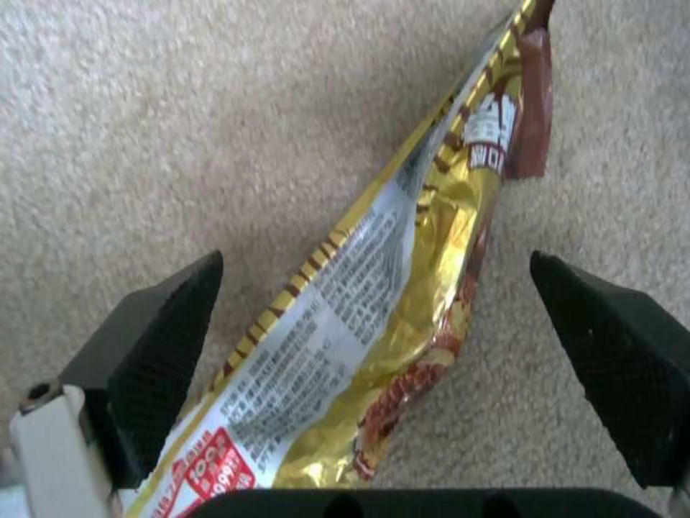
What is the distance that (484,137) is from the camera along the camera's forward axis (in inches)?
4.59

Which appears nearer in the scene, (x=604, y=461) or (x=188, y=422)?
(x=188, y=422)

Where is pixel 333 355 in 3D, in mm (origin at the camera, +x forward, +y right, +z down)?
(123, -4, 25)

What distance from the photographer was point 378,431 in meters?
0.106

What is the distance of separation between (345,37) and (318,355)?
0.097 metres

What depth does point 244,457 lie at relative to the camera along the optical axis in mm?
110

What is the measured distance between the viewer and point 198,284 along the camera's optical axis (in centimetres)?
10.3

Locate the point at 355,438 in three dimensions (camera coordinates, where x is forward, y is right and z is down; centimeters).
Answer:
(10.3, 0.3, 4.0)

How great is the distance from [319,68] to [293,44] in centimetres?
1.3

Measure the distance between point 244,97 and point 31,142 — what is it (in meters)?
0.081

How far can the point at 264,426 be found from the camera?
0.114 metres

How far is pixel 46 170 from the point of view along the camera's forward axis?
13.3cm

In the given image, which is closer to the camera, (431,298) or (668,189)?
(431,298)

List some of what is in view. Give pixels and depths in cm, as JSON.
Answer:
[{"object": "gold foil wrapper", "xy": [374, 303], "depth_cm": 12.6}]

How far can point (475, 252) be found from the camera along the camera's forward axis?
110 mm

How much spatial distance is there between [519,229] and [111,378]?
14.3 cm

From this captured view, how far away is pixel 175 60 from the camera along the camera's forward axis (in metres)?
0.139
